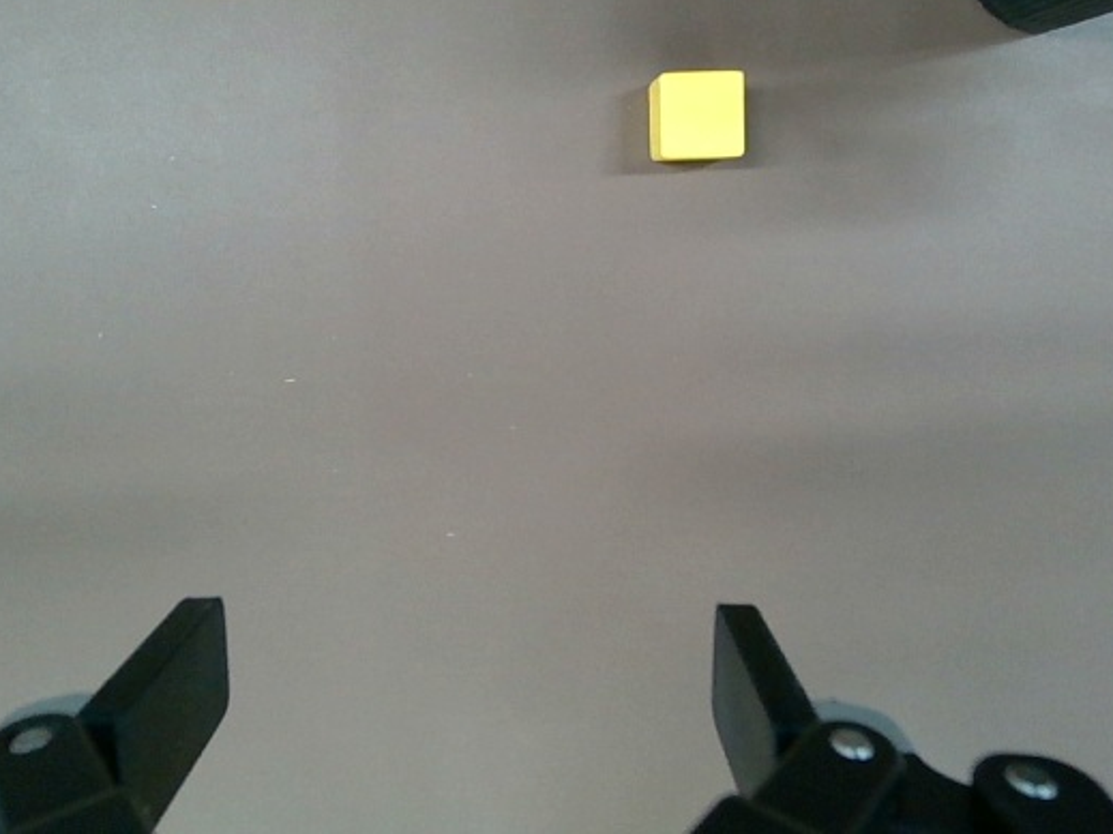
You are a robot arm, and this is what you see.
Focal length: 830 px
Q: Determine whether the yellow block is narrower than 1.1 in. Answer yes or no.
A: No.
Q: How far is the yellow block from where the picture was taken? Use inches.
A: 19 in.
